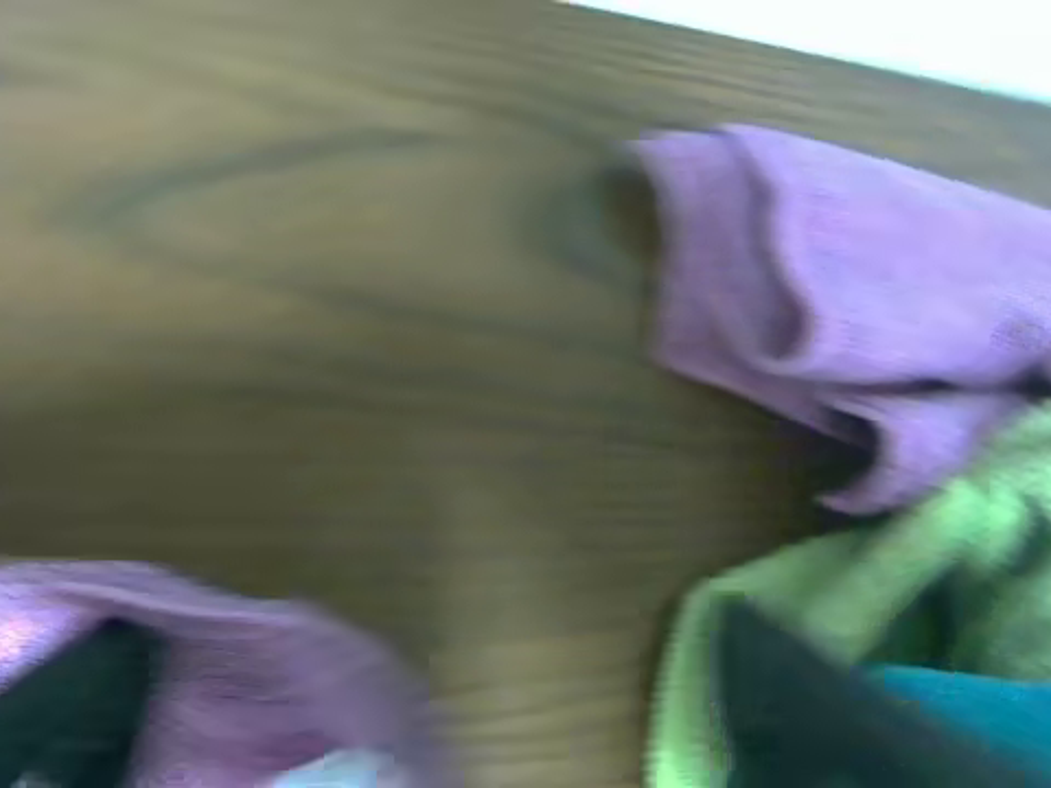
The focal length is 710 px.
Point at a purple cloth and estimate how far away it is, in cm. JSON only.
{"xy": [883, 294], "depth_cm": 20.0}
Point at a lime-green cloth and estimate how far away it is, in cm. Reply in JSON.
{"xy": [1021, 535], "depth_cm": 17.2}
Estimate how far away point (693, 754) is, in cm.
17.8
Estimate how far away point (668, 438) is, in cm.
21.9
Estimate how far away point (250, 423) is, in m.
0.192
